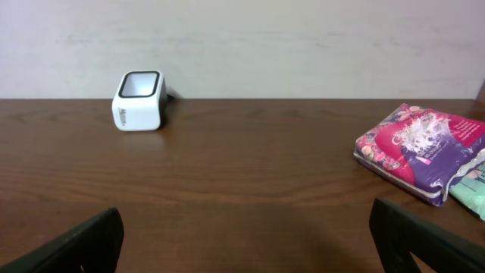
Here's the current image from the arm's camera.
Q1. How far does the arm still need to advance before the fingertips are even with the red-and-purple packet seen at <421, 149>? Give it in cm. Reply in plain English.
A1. The red-and-purple packet seen at <421, 149> lies ahead of the gripper tips, along the gripper axis, by 20.5 cm.

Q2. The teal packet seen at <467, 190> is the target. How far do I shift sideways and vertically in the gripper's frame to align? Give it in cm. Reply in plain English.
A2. To center the teal packet seen at <467, 190> on the tool axis, the gripper moves 28.2 cm right and 11.8 cm down.

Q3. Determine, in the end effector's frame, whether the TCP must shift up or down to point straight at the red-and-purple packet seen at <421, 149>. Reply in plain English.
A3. For pointing at the red-and-purple packet seen at <421, 149>, the required vertical shift in the gripper's own frame is down.

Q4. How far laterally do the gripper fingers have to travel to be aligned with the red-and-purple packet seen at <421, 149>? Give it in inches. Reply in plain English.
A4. Taken left-right from the claw, the red-and-purple packet seen at <421, 149> is located 9.0 in right.

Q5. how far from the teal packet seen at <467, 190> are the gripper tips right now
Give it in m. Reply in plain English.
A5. The teal packet seen at <467, 190> sits 0.354 m from the gripper's fingertips.

